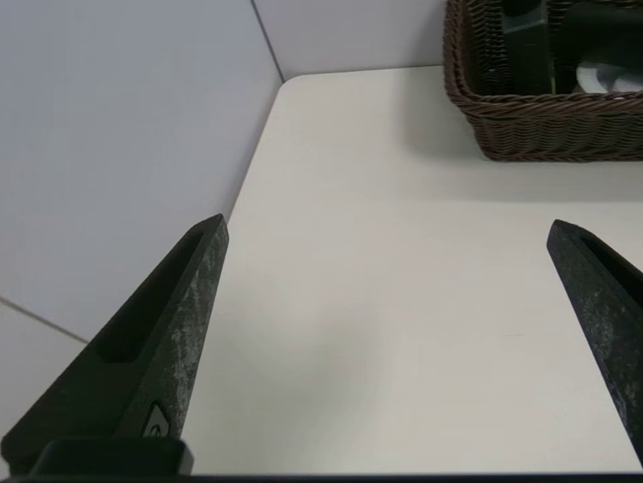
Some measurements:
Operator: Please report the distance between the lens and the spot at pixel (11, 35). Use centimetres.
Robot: About 26.4 cm.
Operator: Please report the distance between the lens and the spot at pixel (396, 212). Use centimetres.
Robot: About 41.3 cm.
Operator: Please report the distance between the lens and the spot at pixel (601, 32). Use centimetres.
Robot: About 35.7 cm.
